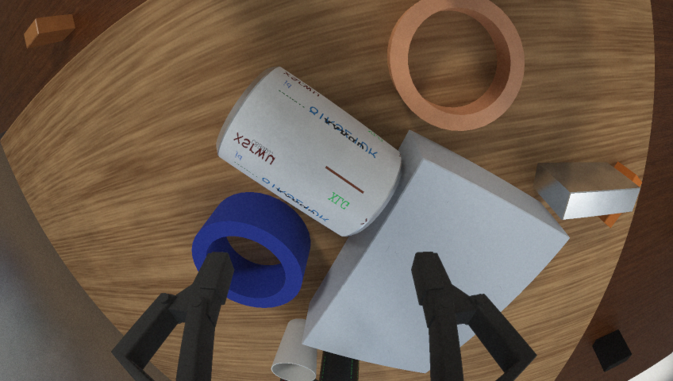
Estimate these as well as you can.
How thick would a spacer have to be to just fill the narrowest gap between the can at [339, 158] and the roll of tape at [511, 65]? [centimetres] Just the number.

3

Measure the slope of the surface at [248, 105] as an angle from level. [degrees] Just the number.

26

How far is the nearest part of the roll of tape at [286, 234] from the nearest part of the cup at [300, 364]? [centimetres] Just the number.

7

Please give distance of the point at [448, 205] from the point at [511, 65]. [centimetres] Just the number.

11

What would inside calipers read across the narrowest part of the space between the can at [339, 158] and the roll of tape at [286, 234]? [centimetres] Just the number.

3

